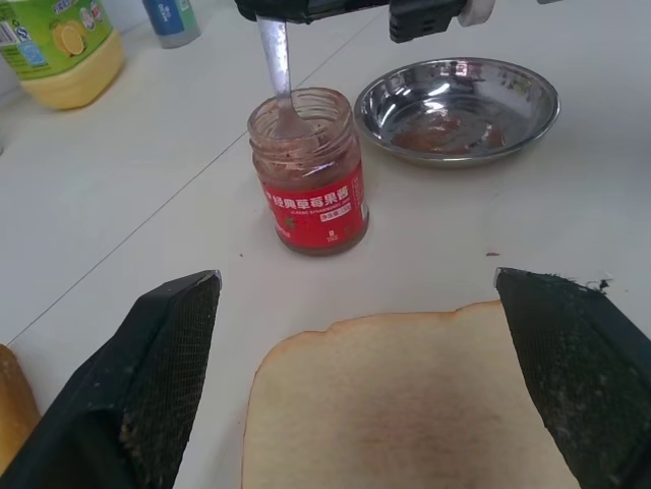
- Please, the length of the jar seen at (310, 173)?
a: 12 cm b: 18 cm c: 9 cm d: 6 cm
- c
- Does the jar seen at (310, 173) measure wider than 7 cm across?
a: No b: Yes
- a
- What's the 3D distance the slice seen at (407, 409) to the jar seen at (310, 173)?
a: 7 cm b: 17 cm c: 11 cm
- c
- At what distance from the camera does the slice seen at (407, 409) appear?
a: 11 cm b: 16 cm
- b
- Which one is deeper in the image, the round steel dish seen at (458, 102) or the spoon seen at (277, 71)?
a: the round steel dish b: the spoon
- a
